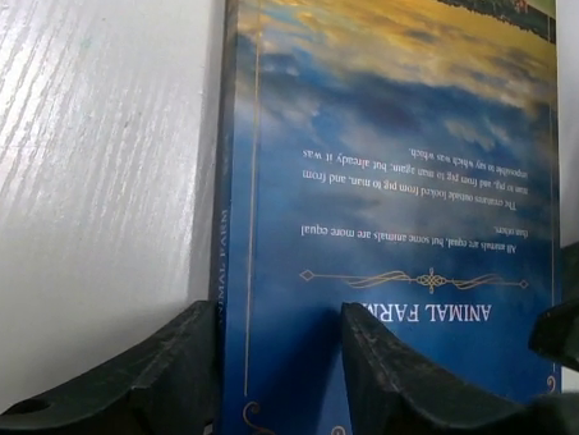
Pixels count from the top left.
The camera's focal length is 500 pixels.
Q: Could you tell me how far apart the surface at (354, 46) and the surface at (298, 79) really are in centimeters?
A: approx. 2.5 centimeters
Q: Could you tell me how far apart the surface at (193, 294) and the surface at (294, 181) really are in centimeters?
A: approx. 4.5 centimeters
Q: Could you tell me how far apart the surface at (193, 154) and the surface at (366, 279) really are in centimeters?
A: approx. 6.4 centimeters
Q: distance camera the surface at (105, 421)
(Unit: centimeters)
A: approx. 7.2 centimeters
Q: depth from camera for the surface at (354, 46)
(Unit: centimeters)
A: approx. 16.3 centimeters
